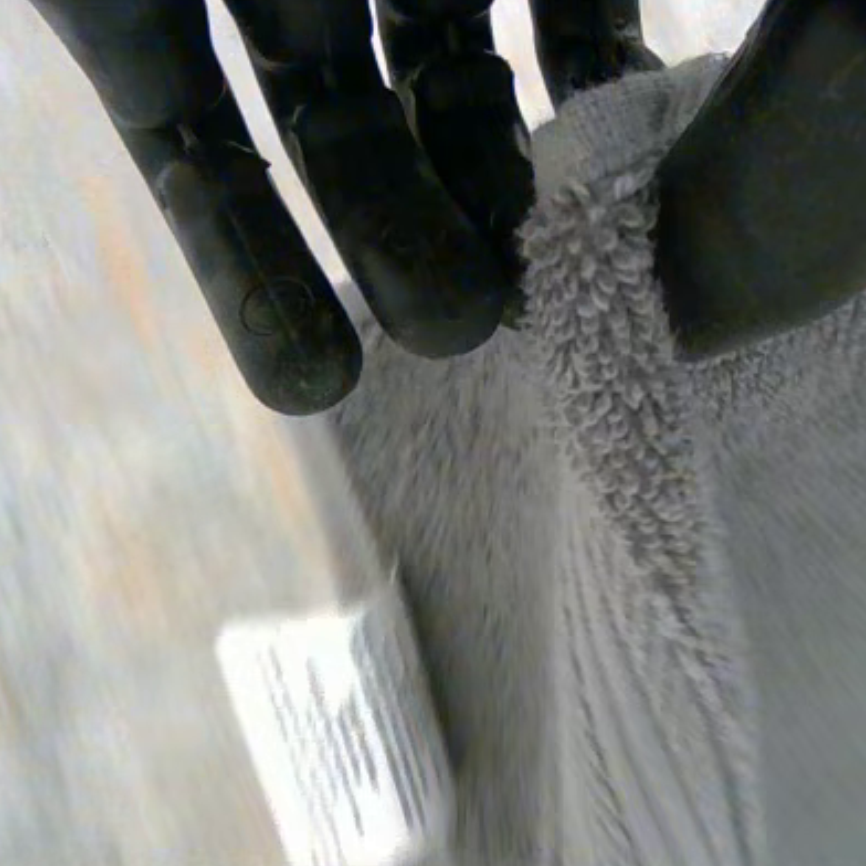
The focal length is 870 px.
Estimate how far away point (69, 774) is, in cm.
45.9
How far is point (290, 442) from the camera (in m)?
0.52
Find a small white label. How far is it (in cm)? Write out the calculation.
Pixel: (336, 745)
Edges: (254, 765), (434, 713)
Span in the image = sqrt((434 - 254)^2 + (765 - 713)^2) = 187 px
Real span: about 10.2 cm
Distance = focal length * real span / span in the image = 870 * 10.2 / 187 = 47.5 cm
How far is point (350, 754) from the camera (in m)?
0.48
